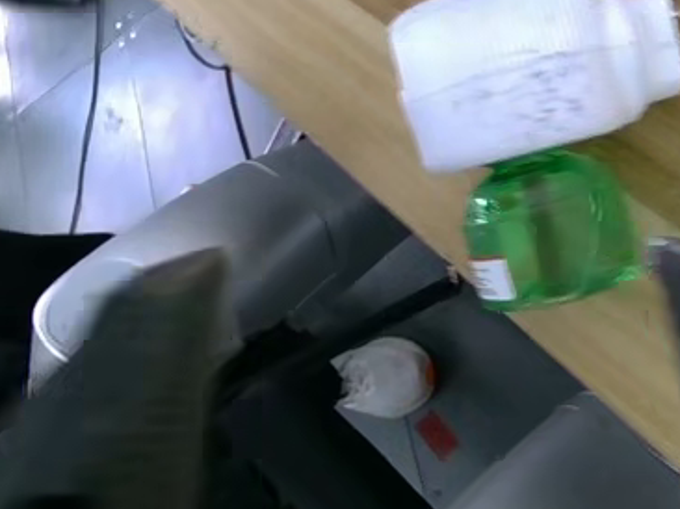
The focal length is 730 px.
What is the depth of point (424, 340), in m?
1.014
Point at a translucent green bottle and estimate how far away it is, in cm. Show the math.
Position in the image: (569, 201)
Edge pixels: (468, 245), (626, 211)
Size in the image = √((626 - 468)² + (245 - 211)²) = 162 px
Real size ≈ 4.4 cm
Distance from the camera = focal length × real size / size in the image = 730 × 4.4 / 162 = 19.8 cm
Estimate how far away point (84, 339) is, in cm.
8.0
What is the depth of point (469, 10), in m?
0.188
